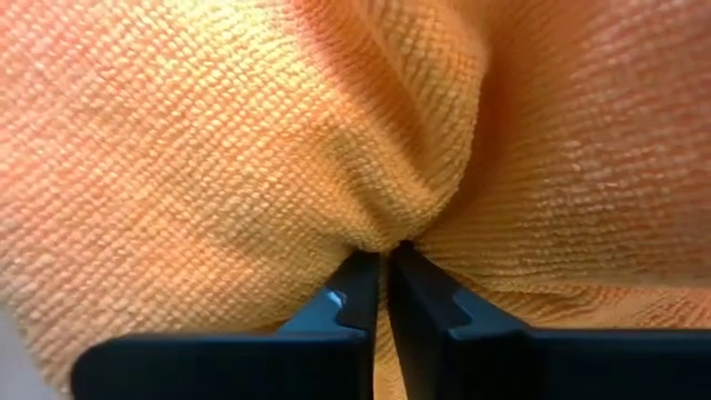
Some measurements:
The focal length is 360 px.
When the orange towel at pixel (383, 236) and the cloth at pixel (223, 145) are compared by camera distance, the farther is the orange towel.
When the point at (292, 323) and the point at (550, 209) are compared by camera distance, the farther is the point at (550, 209).
The distance between the lens and the point at (113, 29) is 2.7 in.
In camera coordinates, the point at (147, 160) has a depth of 3.0 in.
Taking depth into account, the orange towel at pixel (383, 236) and the cloth at pixel (223, 145) are 1.8 in apart.
The depth of the point at (609, 162) is 2.8 in.
From the lens, the point at (68, 263) is about 2.8 in away.
Along the camera's viewing axis, the point at (108, 25) is 2.7 in out.
